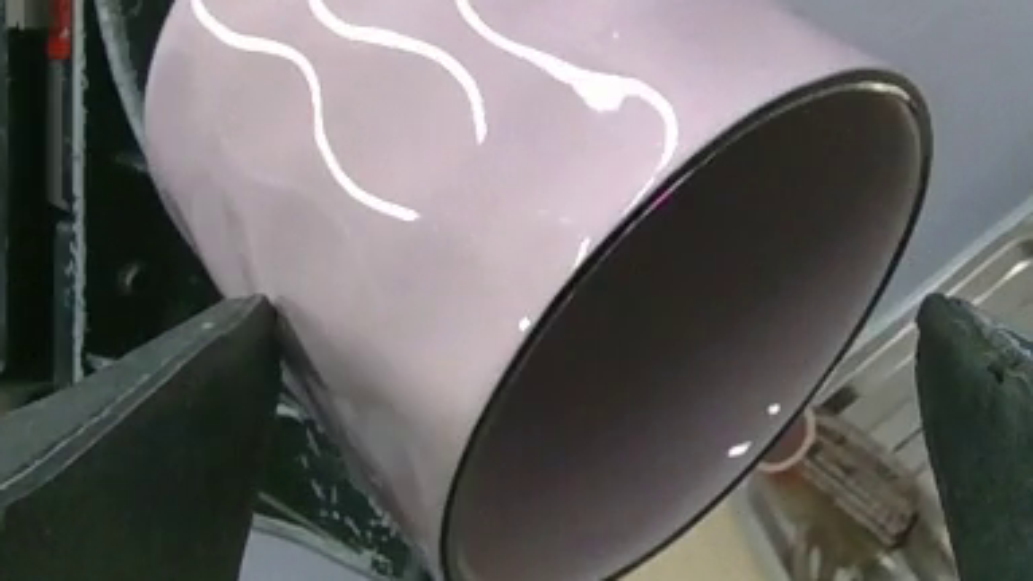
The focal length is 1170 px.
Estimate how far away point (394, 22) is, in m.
0.141
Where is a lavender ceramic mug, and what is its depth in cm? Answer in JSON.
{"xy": [550, 173], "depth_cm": 12.4}
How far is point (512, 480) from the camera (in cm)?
15.6
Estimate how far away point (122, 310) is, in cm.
22.1
